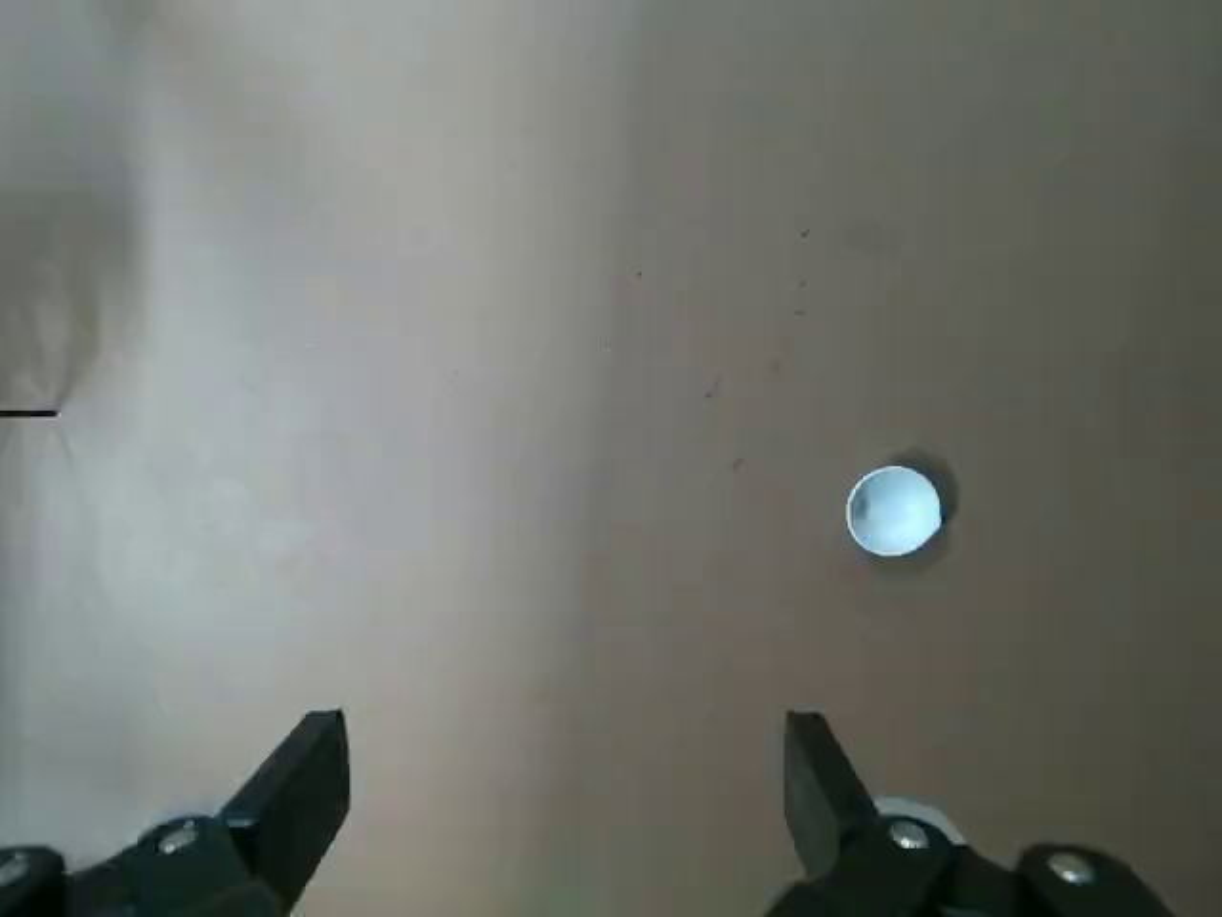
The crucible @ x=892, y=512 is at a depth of 54.5 centimetres.
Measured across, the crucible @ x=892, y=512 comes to 6.9 centimetres.
